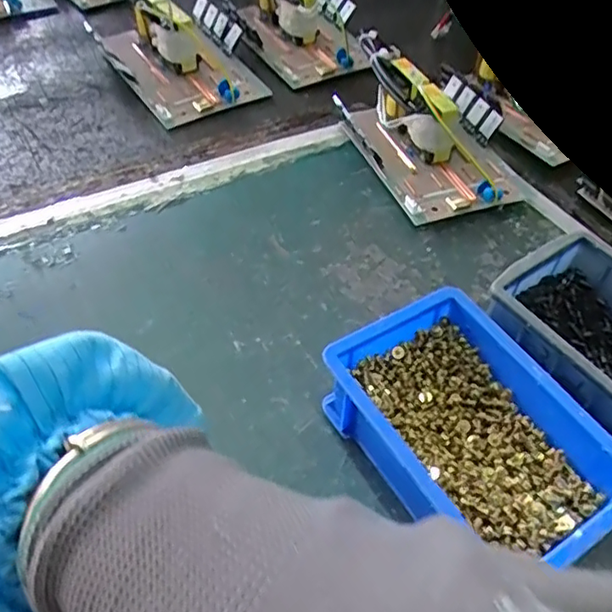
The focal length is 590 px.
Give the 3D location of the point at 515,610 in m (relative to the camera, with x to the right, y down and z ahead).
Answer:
(0.047, 0.069, 0.133)

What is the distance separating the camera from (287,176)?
50.5 centimetres

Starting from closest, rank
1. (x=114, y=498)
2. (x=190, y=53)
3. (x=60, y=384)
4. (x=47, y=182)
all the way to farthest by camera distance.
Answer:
(x=114, y=498), (x=60, y=384), (x=47, y=182), (x=190, y=53)

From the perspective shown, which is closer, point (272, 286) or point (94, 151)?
point (272, 286)

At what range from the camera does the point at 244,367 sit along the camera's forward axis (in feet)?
1.226

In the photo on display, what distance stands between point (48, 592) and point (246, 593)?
0.162ft

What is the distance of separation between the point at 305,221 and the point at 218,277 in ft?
0.294

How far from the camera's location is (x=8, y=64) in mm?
618

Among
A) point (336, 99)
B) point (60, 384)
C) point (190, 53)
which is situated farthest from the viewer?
point (190, 53)

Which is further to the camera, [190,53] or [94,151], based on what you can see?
[190,53]

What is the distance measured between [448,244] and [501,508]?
22.6 centimetres

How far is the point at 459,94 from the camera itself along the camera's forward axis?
551 millimetres

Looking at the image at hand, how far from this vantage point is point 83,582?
13.9cm

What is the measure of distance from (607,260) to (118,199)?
0.362m

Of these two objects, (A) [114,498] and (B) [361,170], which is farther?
(B) [361,170]

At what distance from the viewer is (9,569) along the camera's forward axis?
156 mm

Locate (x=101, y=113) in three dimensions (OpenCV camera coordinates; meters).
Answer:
(-0.194, -0.183, 0.563)

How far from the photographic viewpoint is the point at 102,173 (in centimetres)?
49.5

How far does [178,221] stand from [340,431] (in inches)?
8.48

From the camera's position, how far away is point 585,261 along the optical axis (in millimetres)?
394

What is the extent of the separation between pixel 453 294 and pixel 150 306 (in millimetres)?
197

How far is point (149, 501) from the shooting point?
0.481 ft

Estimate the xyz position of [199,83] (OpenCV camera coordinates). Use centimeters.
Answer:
(-10.7, -22.3, 59.1)
